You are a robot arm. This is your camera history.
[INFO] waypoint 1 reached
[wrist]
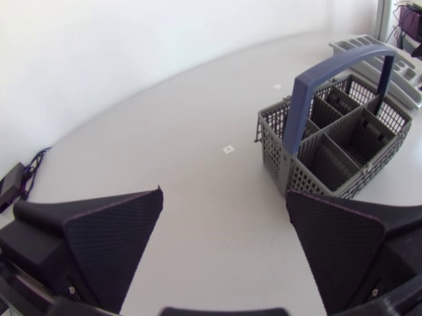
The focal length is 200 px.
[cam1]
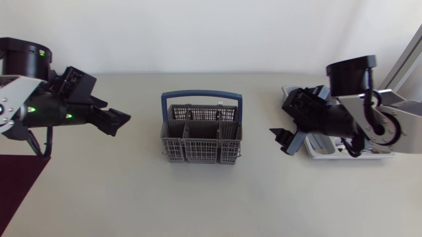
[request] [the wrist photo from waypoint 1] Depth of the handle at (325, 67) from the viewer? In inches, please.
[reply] It's 5.6 inches away.
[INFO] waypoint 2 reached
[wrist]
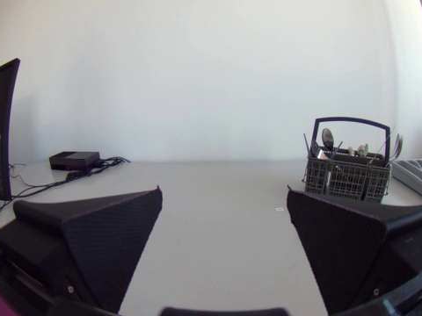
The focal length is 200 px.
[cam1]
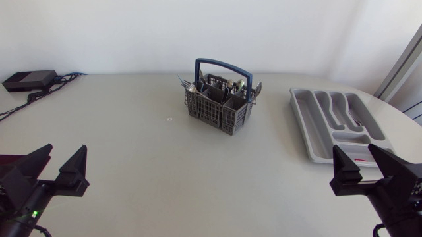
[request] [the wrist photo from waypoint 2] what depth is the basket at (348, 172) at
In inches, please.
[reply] 15.1 inches or so.
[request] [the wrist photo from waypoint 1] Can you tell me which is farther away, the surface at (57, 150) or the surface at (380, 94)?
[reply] Looks like the surface at (57, 150).
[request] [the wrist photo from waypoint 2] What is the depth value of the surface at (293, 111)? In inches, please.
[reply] 29.6 inches or so.
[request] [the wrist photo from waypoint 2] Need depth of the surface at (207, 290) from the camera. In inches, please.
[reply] The depth is 9.4 inches.
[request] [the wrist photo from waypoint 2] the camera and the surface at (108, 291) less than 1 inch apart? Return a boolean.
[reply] false
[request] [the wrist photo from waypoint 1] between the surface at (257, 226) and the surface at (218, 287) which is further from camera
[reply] The surface at (257, 226) is more distant.
